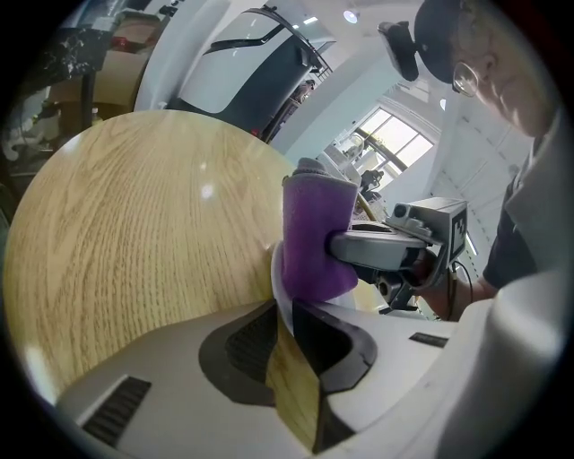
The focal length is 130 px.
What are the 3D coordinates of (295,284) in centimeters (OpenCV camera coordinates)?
(0.7, 4.5, 11.1)

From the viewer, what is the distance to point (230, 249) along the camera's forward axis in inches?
4.36

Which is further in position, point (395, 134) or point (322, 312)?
point (395, 134)

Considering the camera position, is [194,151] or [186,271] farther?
[194,151]

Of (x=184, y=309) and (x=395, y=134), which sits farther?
(x=395, y=134)

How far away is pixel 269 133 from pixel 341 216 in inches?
47.35

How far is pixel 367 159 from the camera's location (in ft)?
14.793

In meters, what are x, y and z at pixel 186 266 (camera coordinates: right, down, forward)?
(-0.069, 0.024, 0.079)

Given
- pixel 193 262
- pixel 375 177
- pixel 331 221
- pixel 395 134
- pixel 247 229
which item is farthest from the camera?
pixel 395 134

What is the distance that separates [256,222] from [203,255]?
0.072 metres

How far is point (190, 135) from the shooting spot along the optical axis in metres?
0.162

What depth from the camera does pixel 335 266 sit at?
11.5cm

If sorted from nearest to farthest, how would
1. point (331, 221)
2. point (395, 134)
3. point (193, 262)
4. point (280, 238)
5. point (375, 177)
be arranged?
point (193, 262)
point (331, 221)
point (280, 238)
point (375, 177)
point (395, 134)

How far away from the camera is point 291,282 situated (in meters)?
0.112

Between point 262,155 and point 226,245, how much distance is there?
0.896 ft

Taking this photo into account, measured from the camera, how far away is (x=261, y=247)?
13.6cm

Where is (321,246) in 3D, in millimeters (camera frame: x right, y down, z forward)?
(29, 13, 114)

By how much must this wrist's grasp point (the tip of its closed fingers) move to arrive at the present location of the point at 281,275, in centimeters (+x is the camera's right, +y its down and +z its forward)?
(-1.4, -1.3, 1.0)

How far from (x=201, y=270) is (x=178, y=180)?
0.314 ft

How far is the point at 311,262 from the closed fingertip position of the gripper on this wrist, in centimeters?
3.0

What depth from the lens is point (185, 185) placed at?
113 mm

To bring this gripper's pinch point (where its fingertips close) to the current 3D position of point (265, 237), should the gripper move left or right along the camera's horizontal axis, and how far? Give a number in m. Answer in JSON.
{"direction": "left", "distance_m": 0.033}

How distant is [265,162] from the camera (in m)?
0.282

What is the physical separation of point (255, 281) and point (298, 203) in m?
0.075

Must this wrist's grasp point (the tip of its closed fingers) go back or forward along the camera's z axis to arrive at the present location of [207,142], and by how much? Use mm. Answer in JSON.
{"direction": "forward", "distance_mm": 73}

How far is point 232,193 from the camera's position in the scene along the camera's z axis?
0.154 metres
